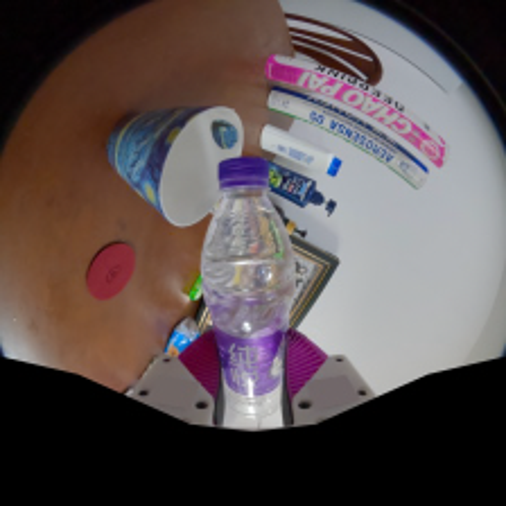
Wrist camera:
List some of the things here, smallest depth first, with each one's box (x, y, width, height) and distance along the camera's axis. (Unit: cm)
blue patterned paper cup: [106, 108, 138, 118]; 9.5 cm
red round coaster: [86, 244, 50, 56]; 21.3 cm
white glue stick: [260, 124, 81, 52]; 41.8 cm
green plastic object: [190, 276, 11, 24]; 53.5 cm
blue plastic packet: [165, 319, 34, 38]; 54.8 cm
framed picture: [197, 235, 142, 99]; 61.3 cm

